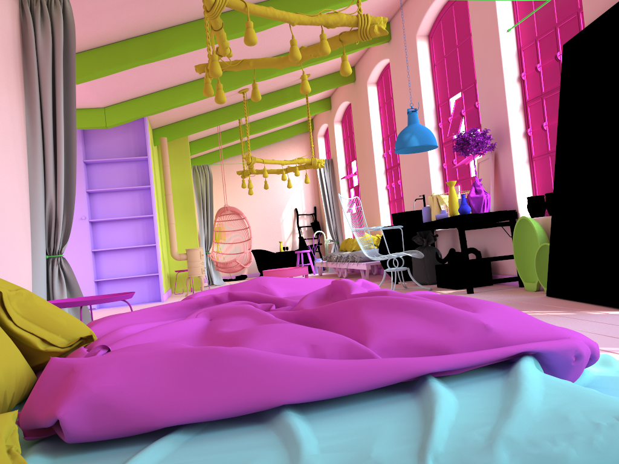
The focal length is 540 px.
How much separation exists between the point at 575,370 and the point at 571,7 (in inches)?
172

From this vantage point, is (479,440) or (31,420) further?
(31,420)

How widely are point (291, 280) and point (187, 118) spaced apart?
783cm

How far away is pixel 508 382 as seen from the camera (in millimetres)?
1382

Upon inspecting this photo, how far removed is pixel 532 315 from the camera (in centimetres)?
379

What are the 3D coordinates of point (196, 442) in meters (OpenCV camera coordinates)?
(-0.25, 0.45, 1.18)

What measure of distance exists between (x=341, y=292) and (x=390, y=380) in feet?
2.23

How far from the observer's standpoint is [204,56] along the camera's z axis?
7180 millimetres

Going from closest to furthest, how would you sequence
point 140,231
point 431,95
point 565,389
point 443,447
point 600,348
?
point 443,447, point 565,389, point 600,348, point 431,95, point 140,231

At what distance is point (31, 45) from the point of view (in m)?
4.03

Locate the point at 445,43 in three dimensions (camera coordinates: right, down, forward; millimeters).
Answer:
(1862, -2656, 7322)

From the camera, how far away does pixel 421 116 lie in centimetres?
778

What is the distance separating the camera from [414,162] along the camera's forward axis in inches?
321

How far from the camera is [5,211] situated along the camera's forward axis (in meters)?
3.39

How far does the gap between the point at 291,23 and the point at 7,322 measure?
128 inches

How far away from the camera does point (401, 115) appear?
8.52 metres

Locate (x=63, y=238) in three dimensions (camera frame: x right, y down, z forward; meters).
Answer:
(-1.87, 0.01, 4.07)

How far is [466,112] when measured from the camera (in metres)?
6.94

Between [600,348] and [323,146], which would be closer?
[600,348]

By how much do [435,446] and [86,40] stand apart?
18.7ft

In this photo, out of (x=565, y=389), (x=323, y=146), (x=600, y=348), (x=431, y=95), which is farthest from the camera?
(x=323, y=146)

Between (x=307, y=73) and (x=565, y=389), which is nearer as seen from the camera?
(x=565, y=389)

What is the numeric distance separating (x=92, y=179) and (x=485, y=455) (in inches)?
338
